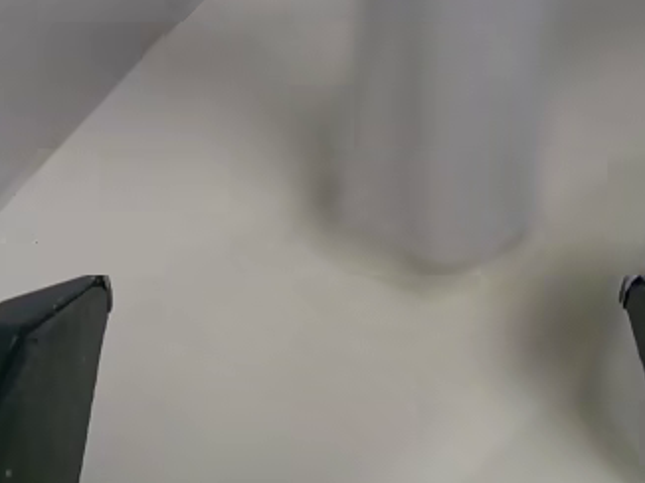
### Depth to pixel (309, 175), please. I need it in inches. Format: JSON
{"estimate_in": 12.9}

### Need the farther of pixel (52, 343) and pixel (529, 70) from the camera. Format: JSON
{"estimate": "pixel (529, 70)"}

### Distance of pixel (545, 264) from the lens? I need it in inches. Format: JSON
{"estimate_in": 11.3}

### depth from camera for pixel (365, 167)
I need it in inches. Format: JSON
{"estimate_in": 10.7}

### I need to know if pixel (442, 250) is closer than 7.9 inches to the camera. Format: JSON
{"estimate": false}

